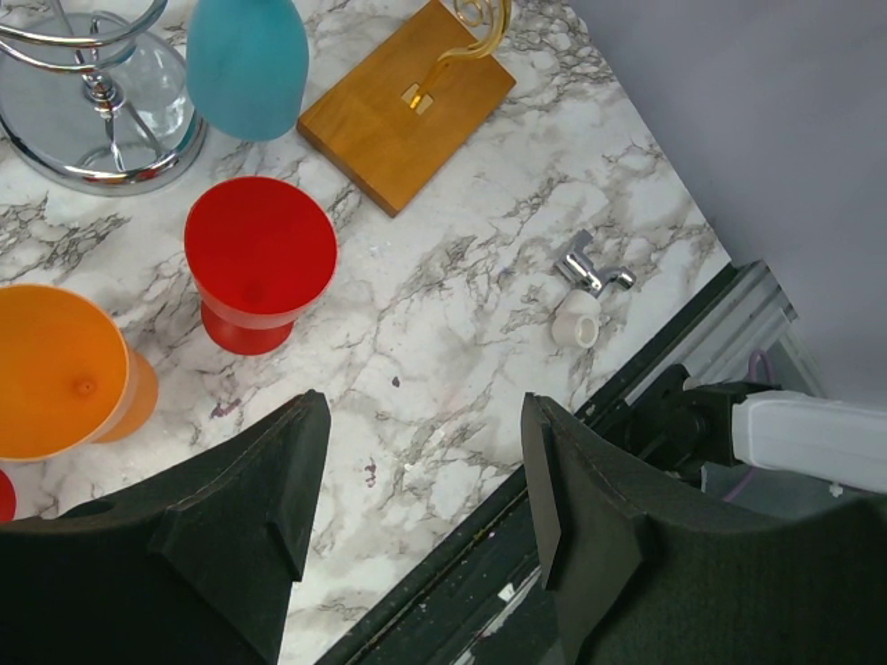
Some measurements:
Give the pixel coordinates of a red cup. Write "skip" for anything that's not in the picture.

(261, 256)

